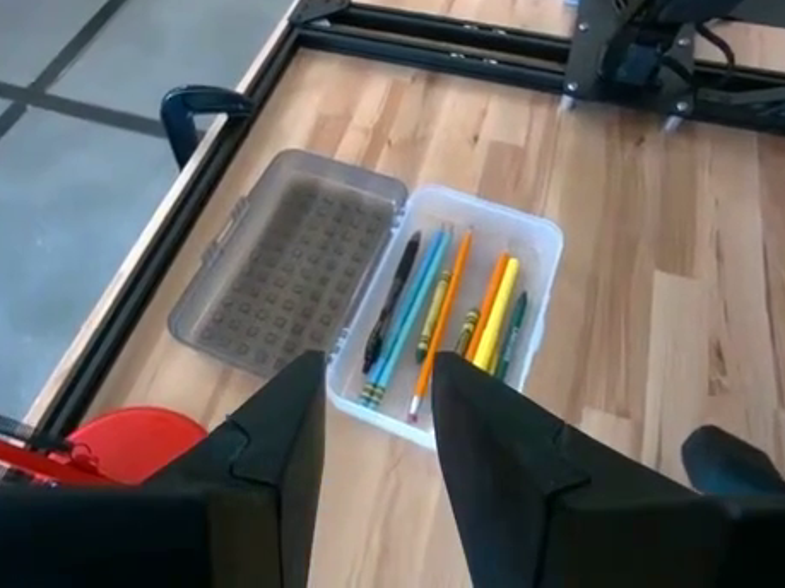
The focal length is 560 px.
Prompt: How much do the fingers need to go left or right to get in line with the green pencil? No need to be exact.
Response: Right by 147mm.

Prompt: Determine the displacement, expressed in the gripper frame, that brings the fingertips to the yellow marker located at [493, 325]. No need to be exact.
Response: Right by 117mm / down by 129mm / forward by 315mm.

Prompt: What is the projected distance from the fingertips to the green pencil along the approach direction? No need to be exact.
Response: Around 337mm.

